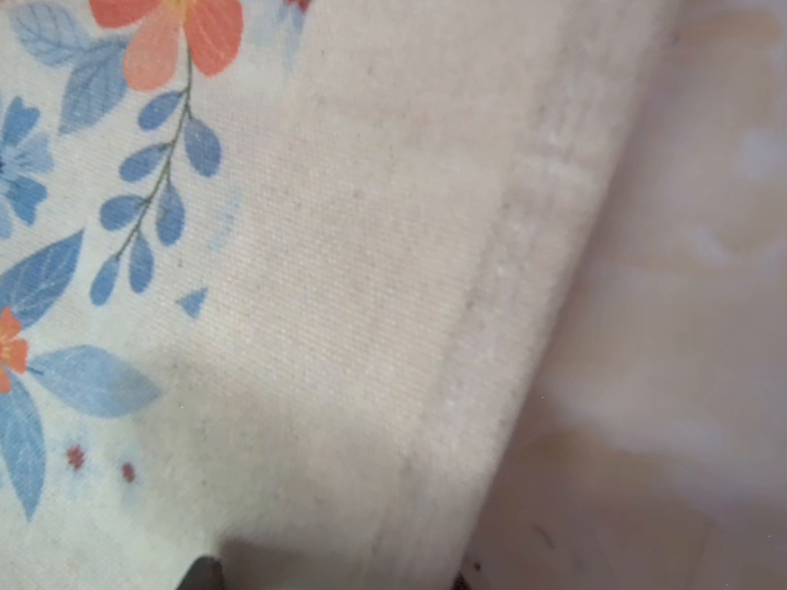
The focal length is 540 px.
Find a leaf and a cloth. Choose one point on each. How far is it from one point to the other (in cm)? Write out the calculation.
Leaf: pixel (82, 373), depth ≈ 11.1 cm
Cloth: pixel (114, 264), depth ≈ 11.0 cm
Difference in the image plane ≈ 2.2 cm
Depth difference = 11.1 − 11.0 = 0.1 cm
Straight-line distance = √(difference in the image plane² + depth difference²) = √(2.2² + 0.1²) = 2.2 cm
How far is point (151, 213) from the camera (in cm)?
10.7
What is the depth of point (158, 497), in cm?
10.6
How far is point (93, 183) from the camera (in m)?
0.112
